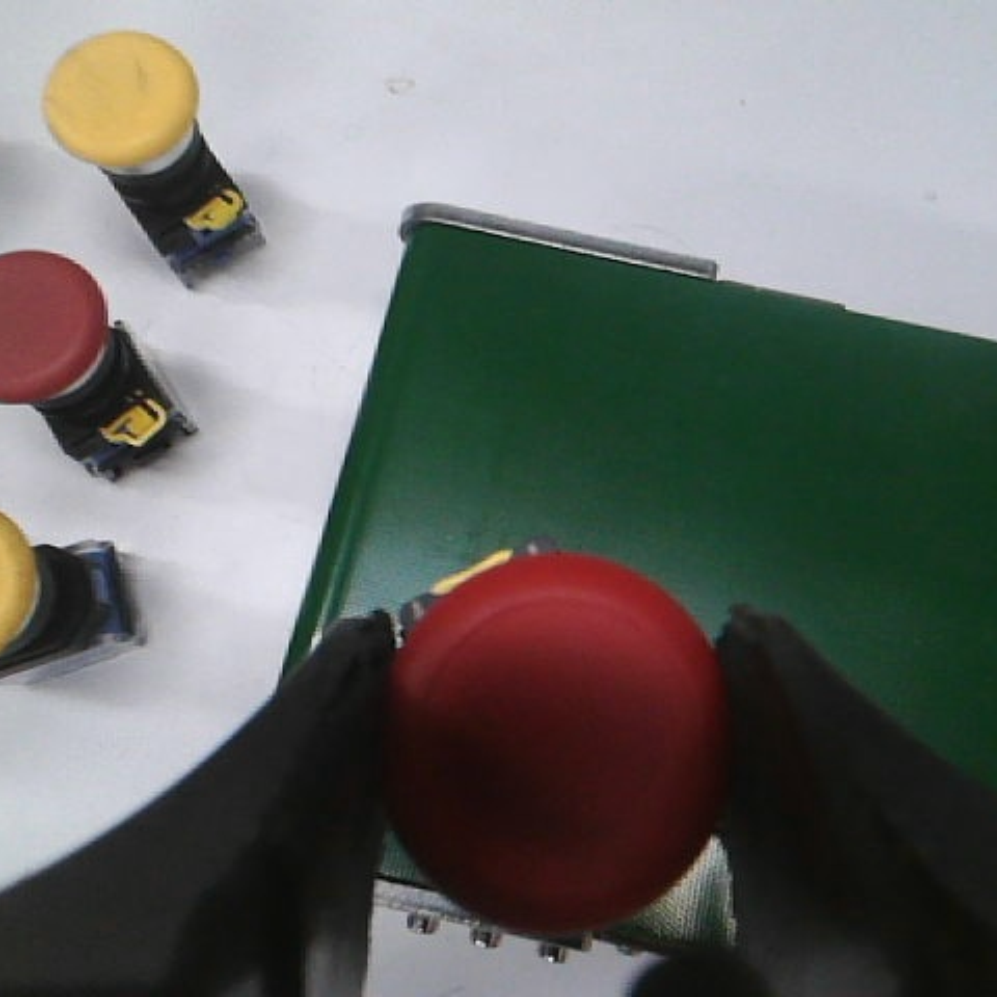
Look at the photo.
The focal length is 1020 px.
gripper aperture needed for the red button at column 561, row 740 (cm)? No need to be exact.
roughly 4 centimeters

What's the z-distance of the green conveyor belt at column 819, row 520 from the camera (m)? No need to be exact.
roughly 0.24 meters

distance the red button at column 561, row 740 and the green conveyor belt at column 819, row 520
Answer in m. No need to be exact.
roughly 0.15 meters

